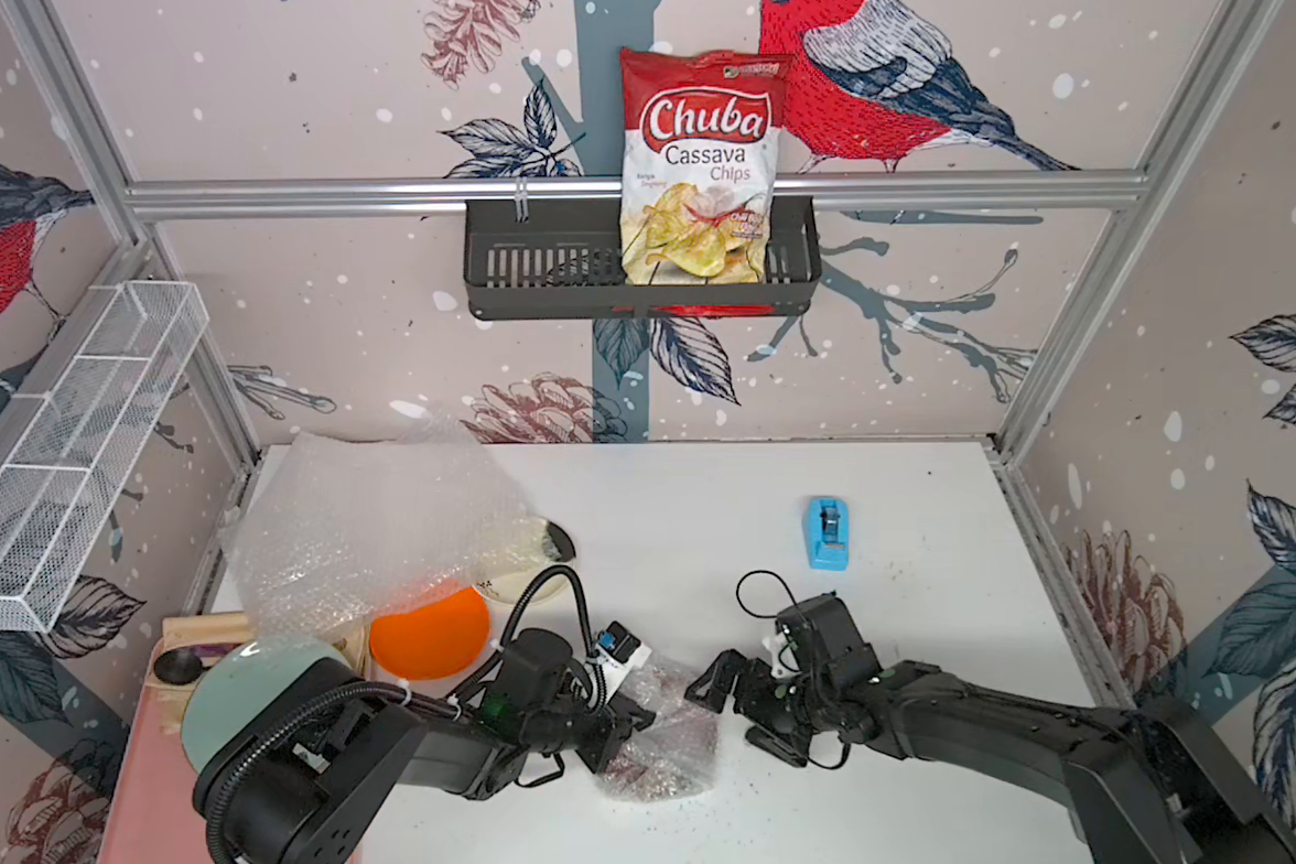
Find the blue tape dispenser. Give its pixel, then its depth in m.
(830, 527), 1.080 m
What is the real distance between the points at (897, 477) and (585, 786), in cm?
65.5
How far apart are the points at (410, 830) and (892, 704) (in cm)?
52.6
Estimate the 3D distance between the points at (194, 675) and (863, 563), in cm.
87.0
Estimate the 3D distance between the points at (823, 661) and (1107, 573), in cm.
57.3
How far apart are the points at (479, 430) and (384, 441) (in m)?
0.146
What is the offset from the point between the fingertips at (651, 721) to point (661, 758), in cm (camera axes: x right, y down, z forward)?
0.6, 2.5, -5.8
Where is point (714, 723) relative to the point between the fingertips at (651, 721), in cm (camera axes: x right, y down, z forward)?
7.3, 0.5, 1.1
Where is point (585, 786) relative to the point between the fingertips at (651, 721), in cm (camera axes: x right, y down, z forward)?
-7.5, 6.9, -1.6
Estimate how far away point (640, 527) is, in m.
1.123
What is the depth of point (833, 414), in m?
1.234
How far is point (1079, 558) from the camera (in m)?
1.118
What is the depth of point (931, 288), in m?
1.075
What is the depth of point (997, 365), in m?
1.167
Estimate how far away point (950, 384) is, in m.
1.201
